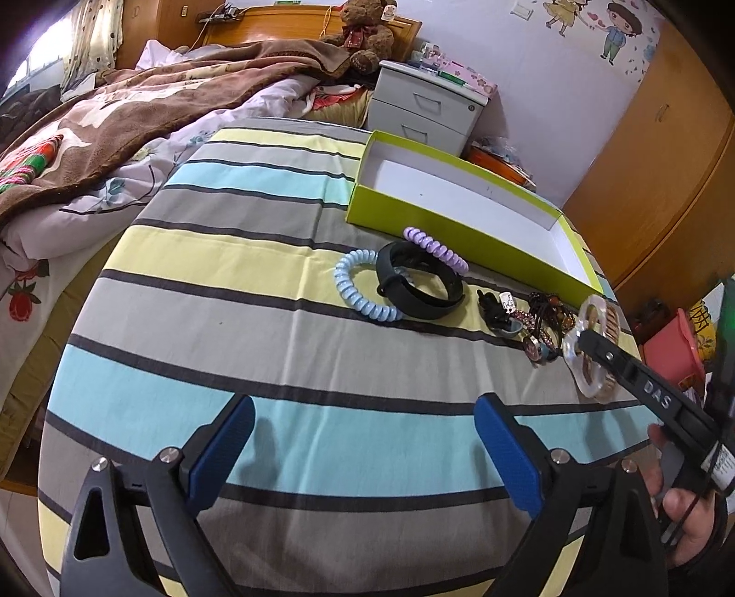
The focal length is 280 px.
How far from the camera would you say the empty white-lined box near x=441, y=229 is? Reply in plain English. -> The range from the camera to the empty white-lined box near x=441, y=229 is 0.200 metres.
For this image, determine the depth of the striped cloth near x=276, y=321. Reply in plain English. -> The image puts the striped cloth near x=276, y=321 at a depth of 0.149 metres.
